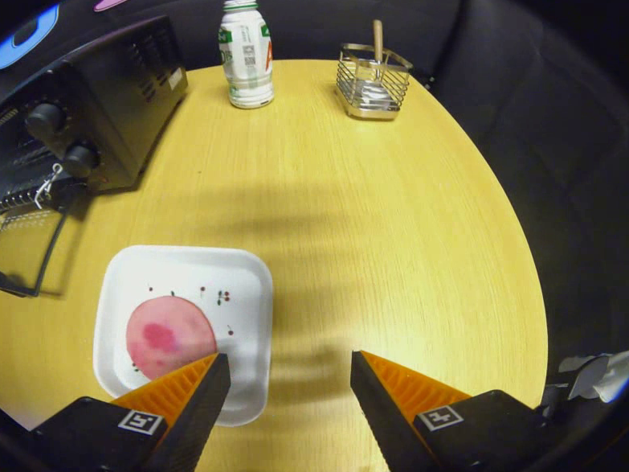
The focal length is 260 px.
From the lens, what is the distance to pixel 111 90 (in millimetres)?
146

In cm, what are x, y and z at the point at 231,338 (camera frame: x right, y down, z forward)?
(-6.3, 9.1, 18.2)

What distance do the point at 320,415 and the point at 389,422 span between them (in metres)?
0.114

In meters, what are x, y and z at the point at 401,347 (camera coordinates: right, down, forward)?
(0.072, 0.101, 0.186)

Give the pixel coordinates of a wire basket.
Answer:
[373,80]

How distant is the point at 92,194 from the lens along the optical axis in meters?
0.244

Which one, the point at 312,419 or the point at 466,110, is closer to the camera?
the point at 312,419

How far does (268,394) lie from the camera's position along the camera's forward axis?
0.163 metres

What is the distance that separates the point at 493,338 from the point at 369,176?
0.224 meters

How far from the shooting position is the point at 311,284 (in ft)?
0.682

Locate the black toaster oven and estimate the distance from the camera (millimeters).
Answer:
(108,104), 151 millimeters

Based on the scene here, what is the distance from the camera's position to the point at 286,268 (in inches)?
8.40

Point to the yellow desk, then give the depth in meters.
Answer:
[381,249], 0.225 meters

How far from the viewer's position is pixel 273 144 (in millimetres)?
283

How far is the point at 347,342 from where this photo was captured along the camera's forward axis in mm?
187

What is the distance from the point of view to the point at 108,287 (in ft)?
0.591

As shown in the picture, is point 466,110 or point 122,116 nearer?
point 122,116

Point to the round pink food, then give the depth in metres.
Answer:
(169, 335), 0.174 metres

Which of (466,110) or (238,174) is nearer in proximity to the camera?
(238,174)

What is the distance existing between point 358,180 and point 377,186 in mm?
21

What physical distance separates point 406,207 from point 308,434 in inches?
9.75

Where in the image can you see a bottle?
(247, 52)

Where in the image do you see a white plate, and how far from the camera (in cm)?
(245, 289), 20.3 cm
